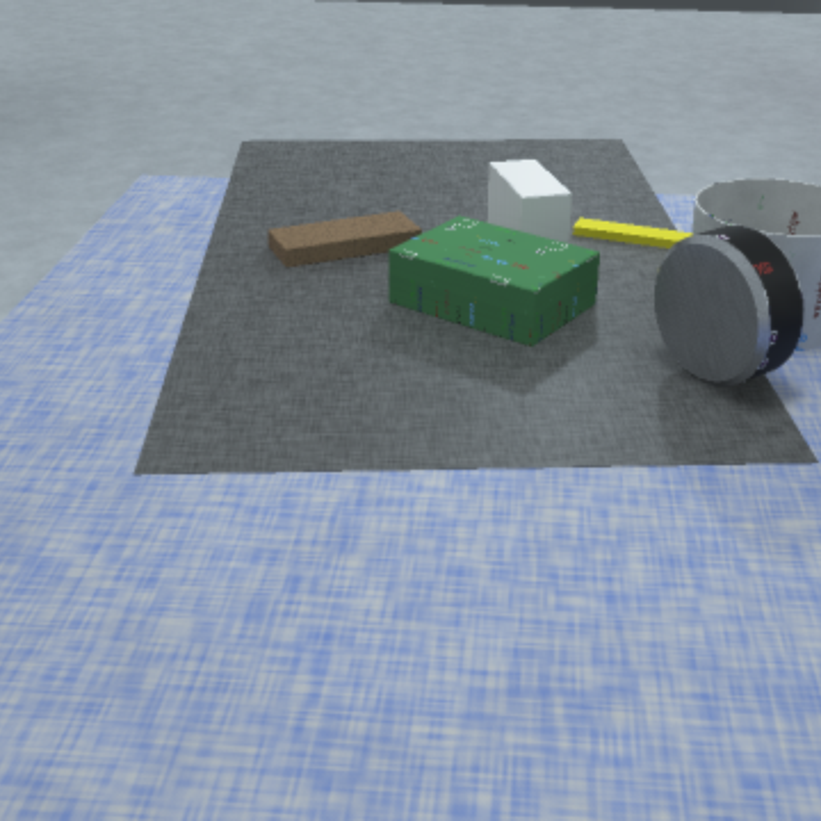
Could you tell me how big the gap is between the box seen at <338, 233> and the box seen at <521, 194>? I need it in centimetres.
5.4 centimeters.
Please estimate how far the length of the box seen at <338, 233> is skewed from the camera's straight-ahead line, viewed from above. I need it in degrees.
68 deg.
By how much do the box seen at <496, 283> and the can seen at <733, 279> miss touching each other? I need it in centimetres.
5.8 centimeters.
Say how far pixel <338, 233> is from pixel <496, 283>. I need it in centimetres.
16.8 centimeters.
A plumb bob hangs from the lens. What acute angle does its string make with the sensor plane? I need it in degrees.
29 deg.
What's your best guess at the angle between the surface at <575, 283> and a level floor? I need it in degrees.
89 deg.
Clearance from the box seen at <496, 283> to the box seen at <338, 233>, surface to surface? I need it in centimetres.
4.2 centimeters.
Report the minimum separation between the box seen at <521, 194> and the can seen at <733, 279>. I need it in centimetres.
12.9 centimeters.
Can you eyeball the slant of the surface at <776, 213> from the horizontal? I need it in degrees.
87 deg.
